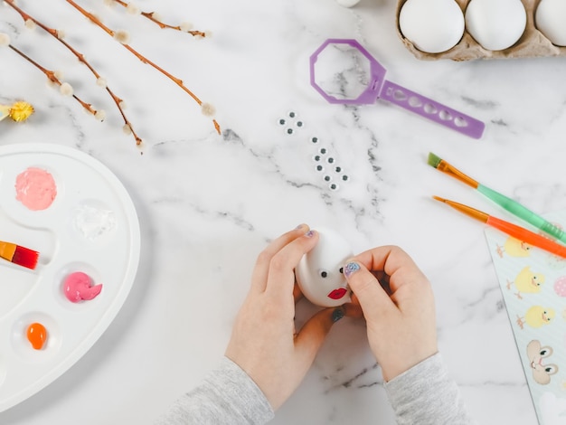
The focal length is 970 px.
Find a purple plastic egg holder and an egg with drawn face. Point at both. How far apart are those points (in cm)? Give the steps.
Purple plastic egg holder: pixel (395, 93), depth ≈ 71.8 cm
Egg with drawn face: pixel (325, 270), depth ≈ 64.5 cm
Gap across the image ≈ 13.9 cm
Depth gap = 71.8 − 64.5 = 7.3 cm
Straight-line distance = √(gap across the image² + depth gap²) = √(13.9² + 7.3²) = 15.7 cm
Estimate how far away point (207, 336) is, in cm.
68.1
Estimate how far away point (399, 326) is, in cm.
64.0
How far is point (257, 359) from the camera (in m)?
0.643
